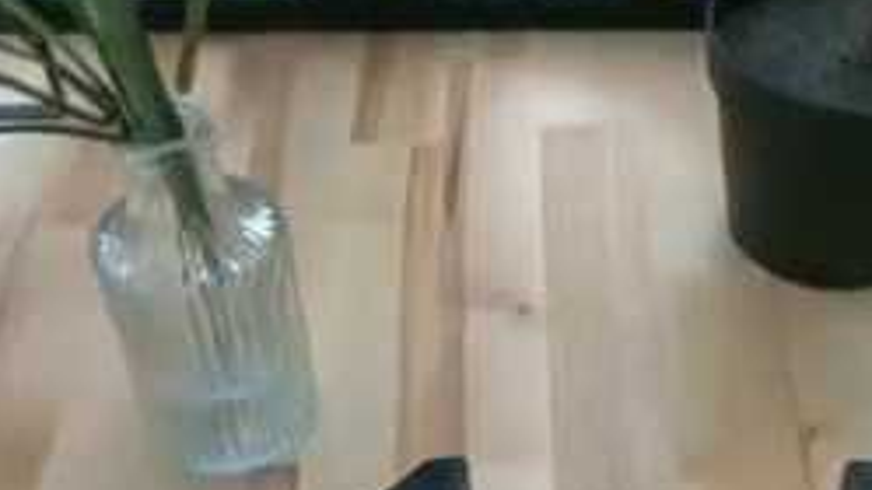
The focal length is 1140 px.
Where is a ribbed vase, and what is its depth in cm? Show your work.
Position in the image: (204, 320)
Edges: (115, 323), (291, 265)
Size in pixels = sqrt((291 - 115)^2 + (323 - 265)^2) = 185 px
True size ≈ 5.6 cm
Distance from the camera = focal length * true size / size in pixels = 1140 * 5.6 / 185 = 34.5 cm
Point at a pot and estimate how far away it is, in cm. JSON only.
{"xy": [863, 113], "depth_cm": 39.4}
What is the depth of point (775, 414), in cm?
41.4
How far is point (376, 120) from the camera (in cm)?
53.4
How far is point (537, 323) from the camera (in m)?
0.445
